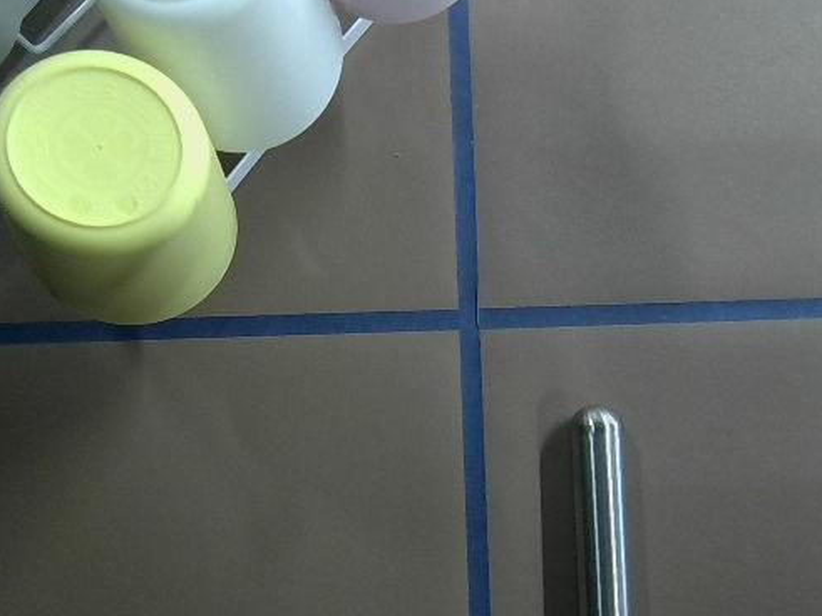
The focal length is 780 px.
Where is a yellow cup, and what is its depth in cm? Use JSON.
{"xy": [107, 179], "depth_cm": 20.8}
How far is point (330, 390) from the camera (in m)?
0.363
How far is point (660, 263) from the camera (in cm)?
37.1
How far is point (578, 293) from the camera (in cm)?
36.9
